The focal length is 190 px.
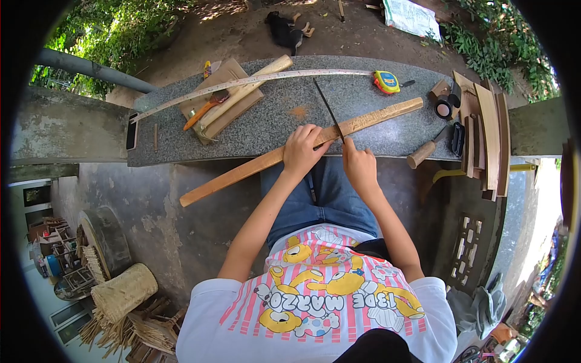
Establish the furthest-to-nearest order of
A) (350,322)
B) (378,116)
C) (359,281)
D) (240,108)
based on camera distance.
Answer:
(240,108) > (378,116) > (359,281) > (350,322)

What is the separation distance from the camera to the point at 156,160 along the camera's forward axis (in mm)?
516

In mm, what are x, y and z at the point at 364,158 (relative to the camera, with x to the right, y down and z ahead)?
(150, -54, 366)

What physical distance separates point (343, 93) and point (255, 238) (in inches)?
16.80

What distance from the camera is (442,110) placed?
42.4 cm

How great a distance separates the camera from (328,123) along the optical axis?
44.9cm

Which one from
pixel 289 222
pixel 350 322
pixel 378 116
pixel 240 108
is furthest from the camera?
pixel 289 222

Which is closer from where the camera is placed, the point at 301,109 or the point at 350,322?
the point at 350,322

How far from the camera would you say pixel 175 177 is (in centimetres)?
115.5

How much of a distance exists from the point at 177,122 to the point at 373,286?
2.181 ft

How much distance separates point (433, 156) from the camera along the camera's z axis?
0.419m

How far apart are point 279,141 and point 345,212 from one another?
263 millimetres

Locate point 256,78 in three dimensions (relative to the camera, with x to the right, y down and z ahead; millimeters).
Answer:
(-93, -269, 408)

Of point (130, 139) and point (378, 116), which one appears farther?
point (130, 139)

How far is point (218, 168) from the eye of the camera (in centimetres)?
107.8

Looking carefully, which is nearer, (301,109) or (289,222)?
(301,109)

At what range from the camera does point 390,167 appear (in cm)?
99.4

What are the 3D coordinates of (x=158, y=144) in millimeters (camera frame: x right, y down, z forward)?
(-469, -140, 511)

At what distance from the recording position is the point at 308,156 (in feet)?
1.342

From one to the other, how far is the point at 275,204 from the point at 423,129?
0.460 m

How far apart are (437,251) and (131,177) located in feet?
8.564

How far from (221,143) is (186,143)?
13.1 centimetres

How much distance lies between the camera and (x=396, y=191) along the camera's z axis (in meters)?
0.993
